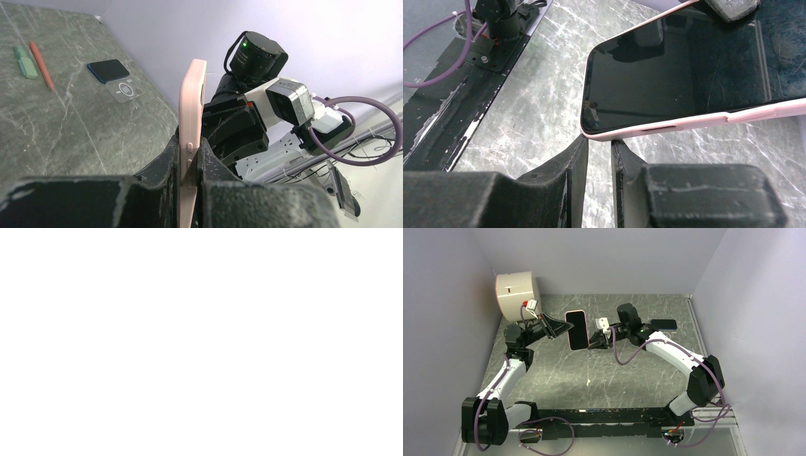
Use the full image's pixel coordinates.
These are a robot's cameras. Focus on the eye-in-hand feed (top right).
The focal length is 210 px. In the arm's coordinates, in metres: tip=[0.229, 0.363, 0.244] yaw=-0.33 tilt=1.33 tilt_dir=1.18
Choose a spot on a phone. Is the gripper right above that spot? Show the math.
Phone: pixel (678, 71)
Going straight down, the gripper lands at: (600, 139)
Error right in the picture ≈ 0.030 m
Error up in the picture ≈ 0.019 m
Picture right, in the arm's axes = (cos(yaw), sin(yaw)) = (cos(-0.33), sin(-0.33)) = (0.946, -0.324)
Picture up, in the arm's axes = (-sin(yaw), cos(yaw)) = (0.324, 0.946)
Move = error right * picture right + error up * picture up = 0.030 * (0.946, -0.324) + 0.019 * (0.324, 0.946) = (0.035, 0.008) m
Goal = tip + move = (0.229, 0.363) + (0.035, 0.008) = (0.264, 0.371) m
Distance to move = sqrt(0.035^2 + 0.008^2) = 0.036 m
Lined up (within 0.02 m)? 0.036 >= 0.02, so no
